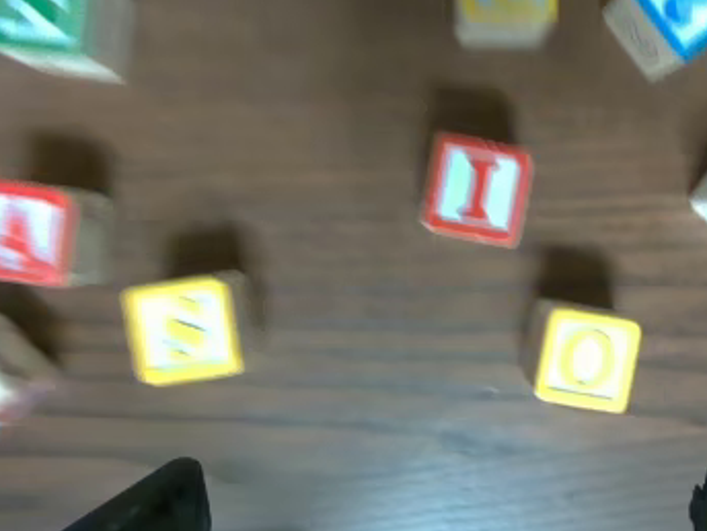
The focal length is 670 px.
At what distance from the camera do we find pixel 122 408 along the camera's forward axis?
250 millimetres

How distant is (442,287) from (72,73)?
0.145 meters

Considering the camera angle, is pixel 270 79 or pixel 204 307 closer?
pixel 204 307

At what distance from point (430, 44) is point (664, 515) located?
0.193m

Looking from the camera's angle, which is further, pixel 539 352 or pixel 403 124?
pixel 403 124

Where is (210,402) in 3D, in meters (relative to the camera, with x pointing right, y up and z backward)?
(-0.050, -0.049, -0.247)

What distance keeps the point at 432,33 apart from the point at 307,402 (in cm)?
13.8

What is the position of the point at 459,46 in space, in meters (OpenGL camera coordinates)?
(0.038, 0.077, -0.232)

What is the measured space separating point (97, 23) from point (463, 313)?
0.500 feet

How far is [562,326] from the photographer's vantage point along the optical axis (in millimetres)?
205

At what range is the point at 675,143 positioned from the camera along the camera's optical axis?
0.227 metres

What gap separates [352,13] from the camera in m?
0.235

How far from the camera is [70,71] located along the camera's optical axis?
0.785ft

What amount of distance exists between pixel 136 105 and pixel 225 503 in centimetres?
14.4

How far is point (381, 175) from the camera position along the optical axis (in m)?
0.237

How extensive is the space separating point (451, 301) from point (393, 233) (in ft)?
0.104

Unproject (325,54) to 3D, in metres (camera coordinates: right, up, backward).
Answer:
(-0.009, 0.074, -0.236)

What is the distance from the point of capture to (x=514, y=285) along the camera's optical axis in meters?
0.235

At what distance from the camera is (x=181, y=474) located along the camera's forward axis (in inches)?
3.62

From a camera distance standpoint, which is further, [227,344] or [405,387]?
[405,387]

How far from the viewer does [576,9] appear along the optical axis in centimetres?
22.8
